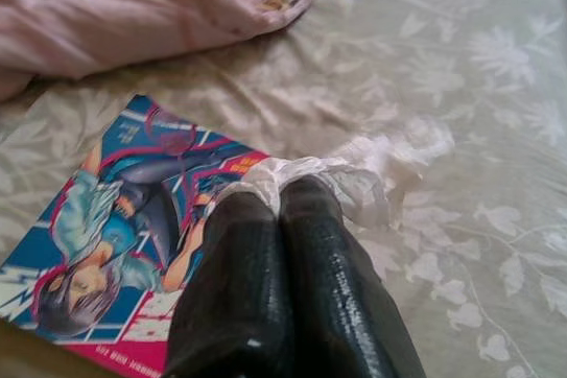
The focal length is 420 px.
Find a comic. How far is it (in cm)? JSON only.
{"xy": [95, 279], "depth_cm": 31.0}
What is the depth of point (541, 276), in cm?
36.8
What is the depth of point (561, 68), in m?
0.534
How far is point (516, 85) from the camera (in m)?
0.508
